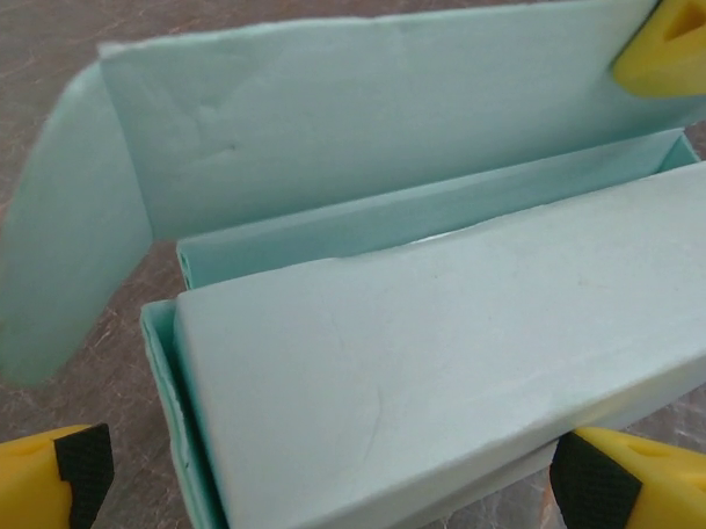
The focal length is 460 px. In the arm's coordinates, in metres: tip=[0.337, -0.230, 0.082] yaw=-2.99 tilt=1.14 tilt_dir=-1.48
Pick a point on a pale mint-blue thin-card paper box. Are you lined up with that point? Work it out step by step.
Pale mint-blue thin-card paper box: at (279, 145)
Where the gripper would land if it went straight down: (335, 448)
Offset right in the picture ~ -0.014 m
Offset up in the picture ~ 0.027 m
Picture right, in the arm's axes = (cos(yaw), sin(yaw)) = (cos(-2.99), sin(-2.99)) = (-0.989, -0.151)
Picture up, in the arm's axes = (-sin(yaw), cos(yaw)) = (0.151, -0.989)
Move = offset right * picture right + offset up * picture up = -0.014 * (-0.989, -0.151) + 0.027 * (0.151, -0.989) = (0.018, -0.025) m
Target = tip + move = (0.337, -0.230) + (0.018, -0.025) = (0.355, -0.255) m
Length of the move = sqrt(0.018**2 + (-0.025)**2) = 0.031 m
Lined up (within 0.02 m)? 0.031 >= 0.02, so no
